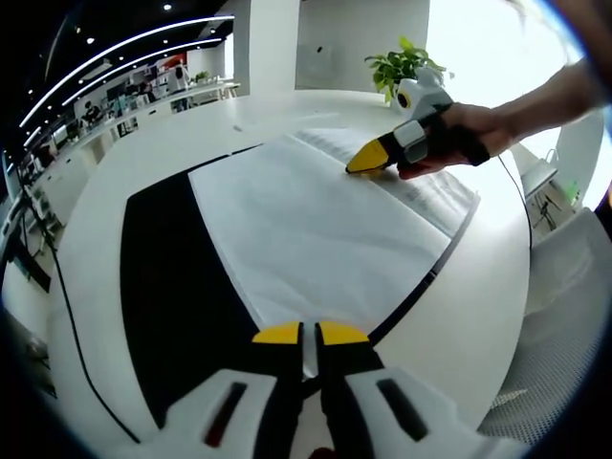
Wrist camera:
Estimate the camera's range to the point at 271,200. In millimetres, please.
approximately 209mm
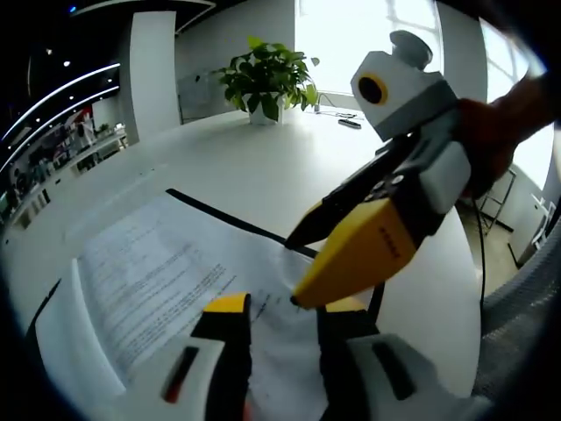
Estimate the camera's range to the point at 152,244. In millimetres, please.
approximately 158mm
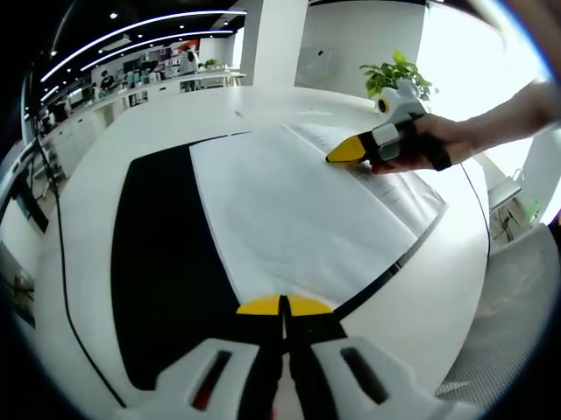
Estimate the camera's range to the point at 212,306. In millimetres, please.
approximately 111mm
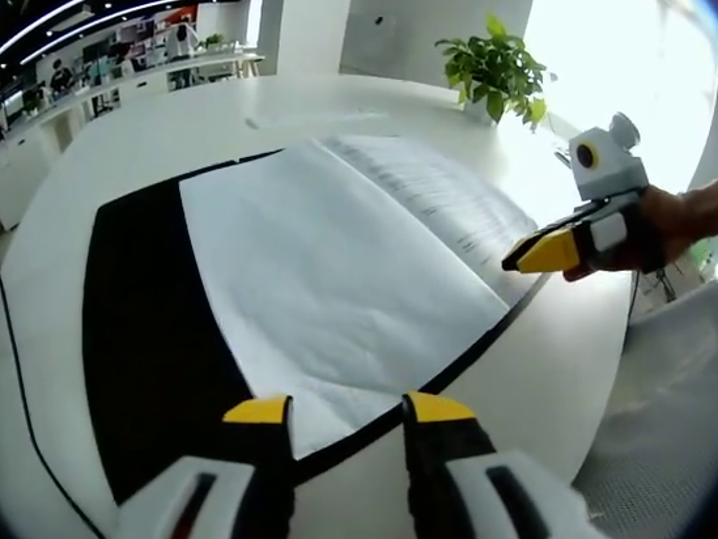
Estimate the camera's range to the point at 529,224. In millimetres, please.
approximately 284mm
